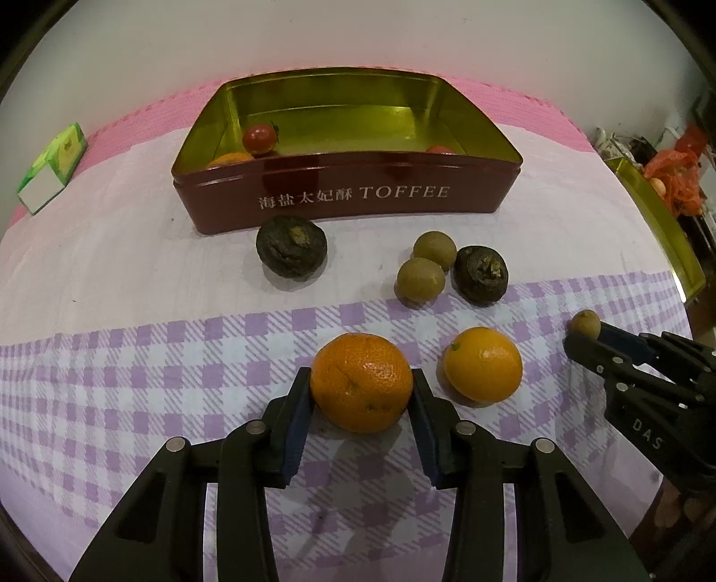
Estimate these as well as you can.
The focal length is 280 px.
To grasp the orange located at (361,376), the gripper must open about 1.5 in.
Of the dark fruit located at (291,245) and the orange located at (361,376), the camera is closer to the orange.
